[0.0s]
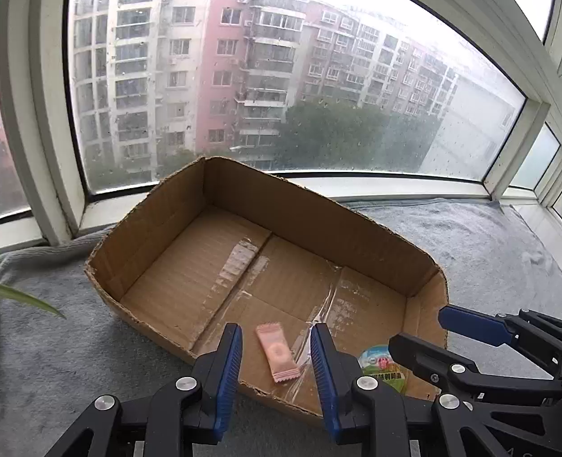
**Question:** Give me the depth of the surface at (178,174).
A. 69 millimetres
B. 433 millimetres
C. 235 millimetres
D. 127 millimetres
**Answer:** C

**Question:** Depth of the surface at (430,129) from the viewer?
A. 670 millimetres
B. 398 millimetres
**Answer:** B

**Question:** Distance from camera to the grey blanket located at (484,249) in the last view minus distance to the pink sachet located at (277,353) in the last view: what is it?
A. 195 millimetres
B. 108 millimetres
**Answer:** A

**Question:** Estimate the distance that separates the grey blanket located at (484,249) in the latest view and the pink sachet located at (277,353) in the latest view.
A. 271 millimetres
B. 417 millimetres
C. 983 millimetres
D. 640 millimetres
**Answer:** B

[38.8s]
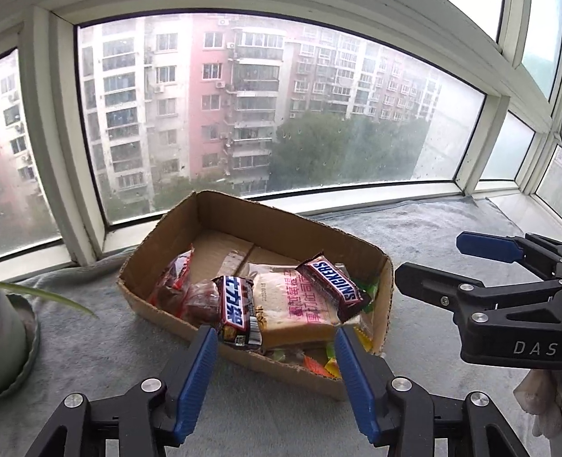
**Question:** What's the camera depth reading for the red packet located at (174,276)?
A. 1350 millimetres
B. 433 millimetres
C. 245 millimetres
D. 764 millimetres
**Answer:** C

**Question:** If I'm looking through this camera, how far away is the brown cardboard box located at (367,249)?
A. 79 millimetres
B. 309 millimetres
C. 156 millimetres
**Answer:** B

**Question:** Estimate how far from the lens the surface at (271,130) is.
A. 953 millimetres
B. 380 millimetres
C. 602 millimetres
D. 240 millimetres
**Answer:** B

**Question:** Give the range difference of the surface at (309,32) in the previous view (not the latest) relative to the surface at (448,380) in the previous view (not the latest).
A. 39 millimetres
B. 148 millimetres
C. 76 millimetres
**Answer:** B

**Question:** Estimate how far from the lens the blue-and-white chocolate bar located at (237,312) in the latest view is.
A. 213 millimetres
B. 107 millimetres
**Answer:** A

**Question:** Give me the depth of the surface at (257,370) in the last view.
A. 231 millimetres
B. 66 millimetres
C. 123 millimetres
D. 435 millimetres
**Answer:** A

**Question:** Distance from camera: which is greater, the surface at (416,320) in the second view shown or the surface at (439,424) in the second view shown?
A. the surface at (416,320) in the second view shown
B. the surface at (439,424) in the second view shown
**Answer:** A

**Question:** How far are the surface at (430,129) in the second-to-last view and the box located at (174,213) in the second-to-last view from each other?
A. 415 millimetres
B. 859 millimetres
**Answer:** A

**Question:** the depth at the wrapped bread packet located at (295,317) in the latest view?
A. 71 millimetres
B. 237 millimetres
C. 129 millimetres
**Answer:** B

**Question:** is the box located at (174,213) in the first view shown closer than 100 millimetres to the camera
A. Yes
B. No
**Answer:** B

